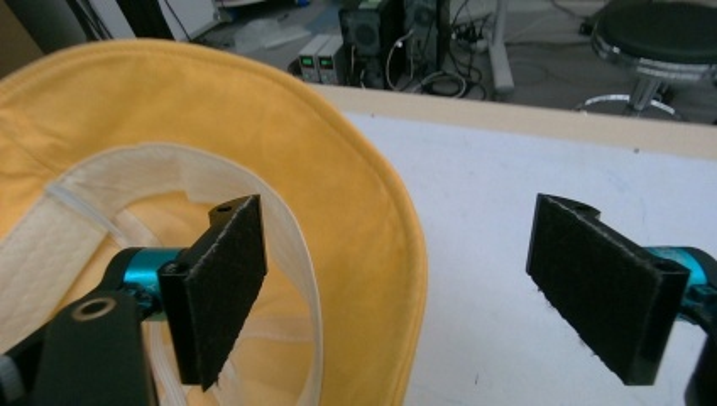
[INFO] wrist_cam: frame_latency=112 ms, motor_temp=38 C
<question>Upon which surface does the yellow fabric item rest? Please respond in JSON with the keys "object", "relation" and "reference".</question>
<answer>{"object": "yellow fabric item", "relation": "on", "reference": "white tabletop"}</answer>
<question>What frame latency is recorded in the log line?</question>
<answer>112 ms</answer>
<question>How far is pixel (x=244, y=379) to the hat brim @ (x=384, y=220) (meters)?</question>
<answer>roughly 0.118 m</answer>
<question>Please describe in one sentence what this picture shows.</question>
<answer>Two black gripper jaws are positioned above a white tabletop bearing a yellow fabric hat, with a stool, cables and electronic equipment in the background.</answer>
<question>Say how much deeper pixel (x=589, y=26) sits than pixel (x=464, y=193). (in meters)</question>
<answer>roughly 1.567 m</answer>
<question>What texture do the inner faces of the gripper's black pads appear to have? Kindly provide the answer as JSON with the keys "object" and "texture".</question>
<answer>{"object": "gripper pads", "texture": "rough"}</answer>
